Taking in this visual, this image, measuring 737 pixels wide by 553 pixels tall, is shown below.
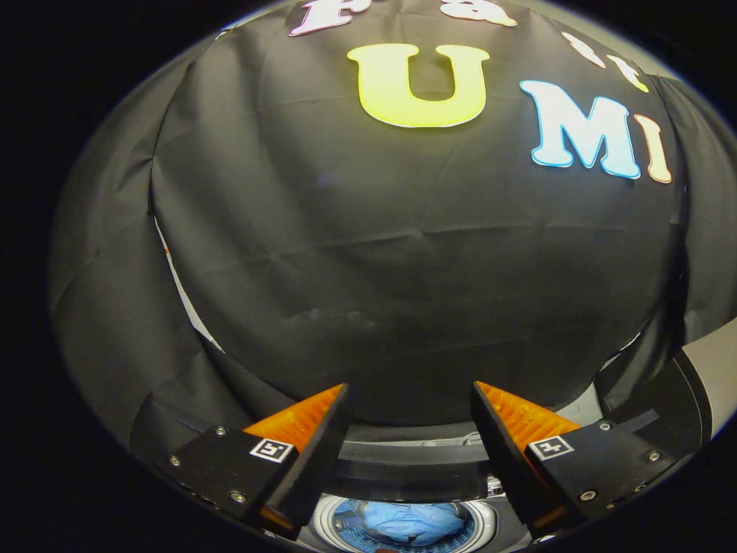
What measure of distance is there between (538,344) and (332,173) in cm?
77.6

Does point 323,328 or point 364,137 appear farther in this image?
point 323,328

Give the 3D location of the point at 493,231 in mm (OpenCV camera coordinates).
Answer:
(279, -122, 513)

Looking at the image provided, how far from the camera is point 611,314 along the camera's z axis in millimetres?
531

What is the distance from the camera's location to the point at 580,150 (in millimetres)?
371

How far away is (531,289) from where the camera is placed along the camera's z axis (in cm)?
55.3

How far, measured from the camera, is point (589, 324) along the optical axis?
0.56 meters

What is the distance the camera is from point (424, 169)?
0.47 meters

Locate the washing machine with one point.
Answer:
[490,522]

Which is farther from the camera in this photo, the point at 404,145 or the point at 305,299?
the point at 305,299

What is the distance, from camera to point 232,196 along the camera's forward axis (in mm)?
430

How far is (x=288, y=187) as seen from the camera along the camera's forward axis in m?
0.46

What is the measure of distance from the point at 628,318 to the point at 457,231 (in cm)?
77.6

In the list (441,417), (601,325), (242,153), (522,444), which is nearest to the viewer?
(522,444)

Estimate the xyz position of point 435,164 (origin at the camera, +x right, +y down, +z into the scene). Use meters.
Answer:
(0.130, -0.272, 0.468)

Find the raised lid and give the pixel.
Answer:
(418, 468)

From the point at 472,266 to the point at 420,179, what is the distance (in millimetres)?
261

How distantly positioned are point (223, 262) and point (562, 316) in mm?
896

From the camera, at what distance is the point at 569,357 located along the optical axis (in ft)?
2.05
